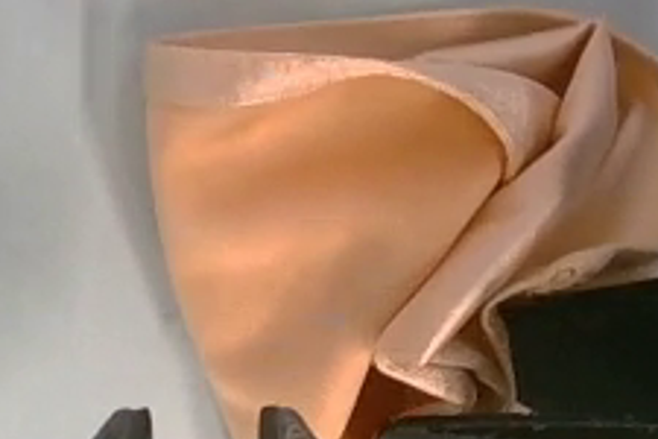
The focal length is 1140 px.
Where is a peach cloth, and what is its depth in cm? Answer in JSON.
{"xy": [375, 179], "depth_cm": 17.1}
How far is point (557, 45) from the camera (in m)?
0.185
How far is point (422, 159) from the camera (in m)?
0.170
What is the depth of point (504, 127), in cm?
16.8
